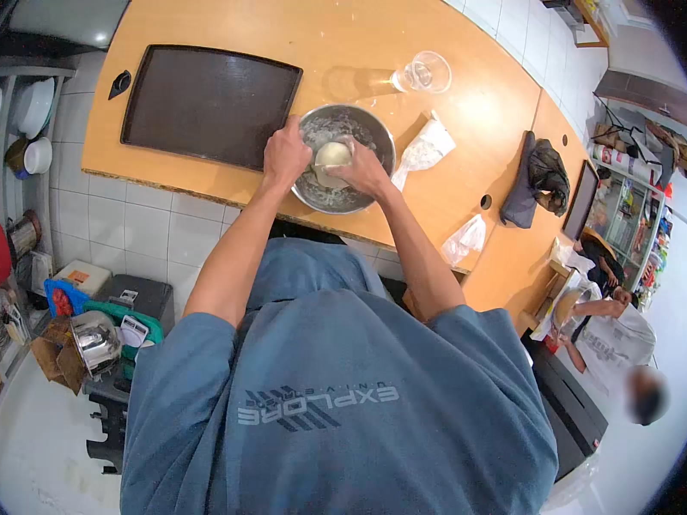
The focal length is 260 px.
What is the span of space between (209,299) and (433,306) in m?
0.322

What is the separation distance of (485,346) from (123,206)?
159.7 cm

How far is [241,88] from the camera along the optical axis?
1.385 ft

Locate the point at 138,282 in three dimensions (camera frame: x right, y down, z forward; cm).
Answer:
(-120.1, 15.0, 120.8)

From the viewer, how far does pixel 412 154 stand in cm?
55.2

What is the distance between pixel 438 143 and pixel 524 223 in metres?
0.447

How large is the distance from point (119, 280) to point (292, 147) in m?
1.457

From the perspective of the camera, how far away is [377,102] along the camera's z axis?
51.5 centimetres

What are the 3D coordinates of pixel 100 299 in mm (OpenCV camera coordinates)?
(-1232, 213, 902)

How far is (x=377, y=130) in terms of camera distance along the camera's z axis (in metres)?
0.499

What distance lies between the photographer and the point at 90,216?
978 millimetres

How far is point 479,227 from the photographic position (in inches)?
27.57

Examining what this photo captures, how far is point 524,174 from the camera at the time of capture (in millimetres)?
674

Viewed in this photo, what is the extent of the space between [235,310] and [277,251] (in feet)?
0.734

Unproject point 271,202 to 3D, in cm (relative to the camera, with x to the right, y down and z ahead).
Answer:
(-10.9, -8.4, 38.6)

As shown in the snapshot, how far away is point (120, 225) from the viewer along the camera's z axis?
1.056m

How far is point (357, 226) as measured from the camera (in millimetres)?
647

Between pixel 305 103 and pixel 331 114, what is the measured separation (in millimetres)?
74
